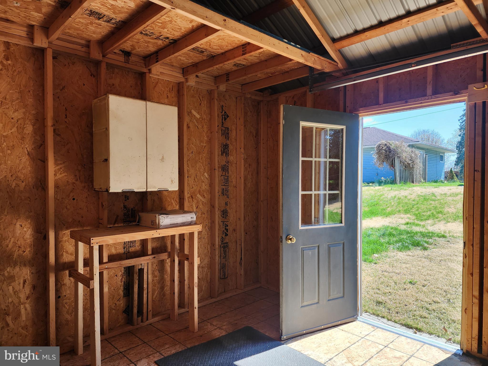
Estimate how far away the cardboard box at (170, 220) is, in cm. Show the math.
Edge pixels: (137, 222), (196, 216)
Real size ~ 53.1 cm
Size in pixels = sqrt((196 - 137)**2 + (222 - 216)**2) = 59 px
Focal length ~ 320 px
Depth = focal length * real size / size in pixels = 320 * 53.1 / 59 = 288.0 cm
